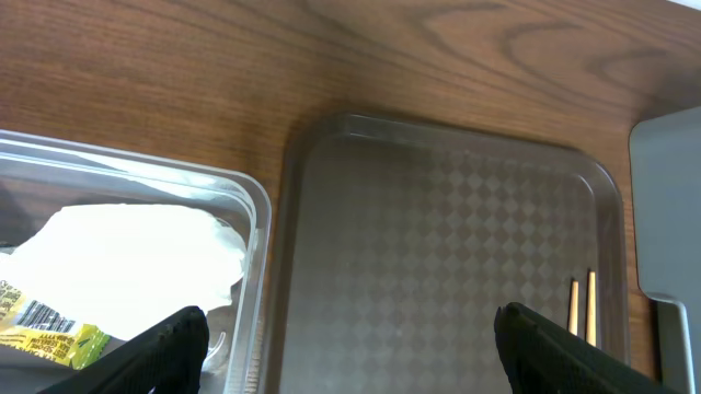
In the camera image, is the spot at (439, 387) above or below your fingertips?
Below
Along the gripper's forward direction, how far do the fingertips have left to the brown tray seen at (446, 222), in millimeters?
~180 millimeters
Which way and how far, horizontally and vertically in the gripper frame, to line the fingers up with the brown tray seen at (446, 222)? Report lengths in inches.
Right: 3.0 inches, down: 2.9 inches
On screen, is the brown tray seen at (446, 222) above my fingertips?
Yes
